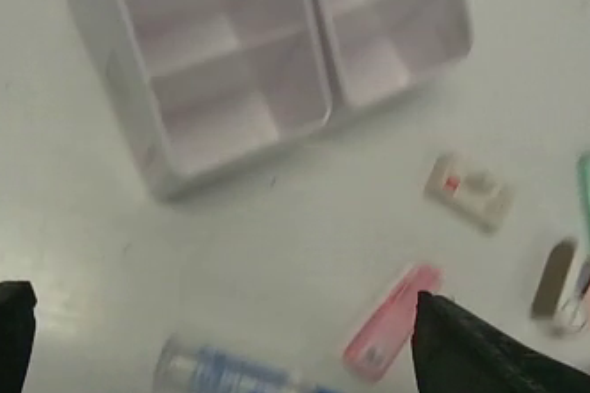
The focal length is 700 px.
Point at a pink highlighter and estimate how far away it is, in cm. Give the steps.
Position in the image: (382, 335)
Edges: (354, 374), (434, 267)
Size in pixels = √((434 - 354)² + (374 - 267)²) = 134 px
Physical size ≈ 8.8 cm
Depth = focal length · physical size / size in pixels = 700 · 8.8 / 134 = 46.0 cm
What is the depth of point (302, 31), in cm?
35.9
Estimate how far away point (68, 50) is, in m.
0.411
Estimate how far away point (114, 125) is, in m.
0.412
